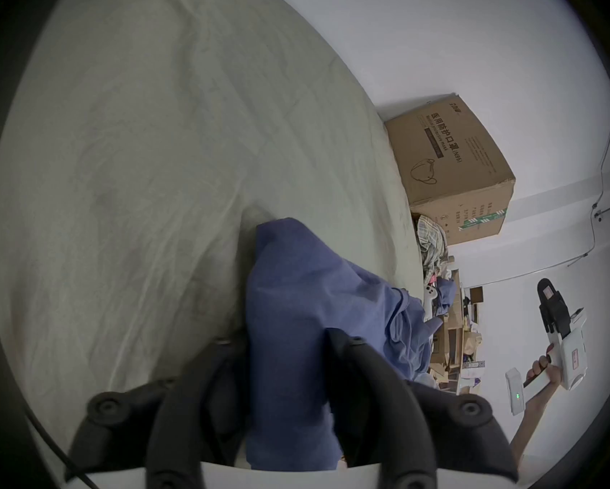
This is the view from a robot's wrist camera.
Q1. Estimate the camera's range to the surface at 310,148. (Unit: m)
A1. approx. 0.188 m

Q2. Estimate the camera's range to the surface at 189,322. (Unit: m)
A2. approx. 0.077 m

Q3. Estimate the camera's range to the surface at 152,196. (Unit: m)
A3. approx. 0.070 m

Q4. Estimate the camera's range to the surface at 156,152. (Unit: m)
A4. approx. 0.073 m

